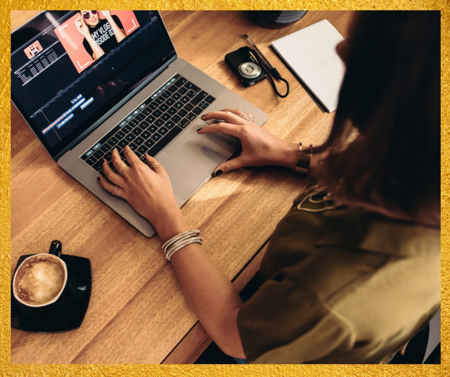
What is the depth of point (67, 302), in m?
0.624
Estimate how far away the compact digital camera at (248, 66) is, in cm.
89.0
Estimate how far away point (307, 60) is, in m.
0.915
